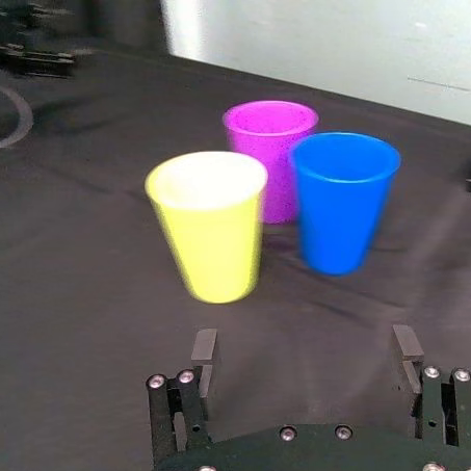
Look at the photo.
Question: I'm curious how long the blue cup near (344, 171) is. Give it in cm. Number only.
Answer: 9.4

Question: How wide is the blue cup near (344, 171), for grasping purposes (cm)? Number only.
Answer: 5.5

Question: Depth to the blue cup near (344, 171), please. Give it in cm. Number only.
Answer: 28.9

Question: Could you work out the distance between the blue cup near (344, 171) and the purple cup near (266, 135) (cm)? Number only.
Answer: 6.0

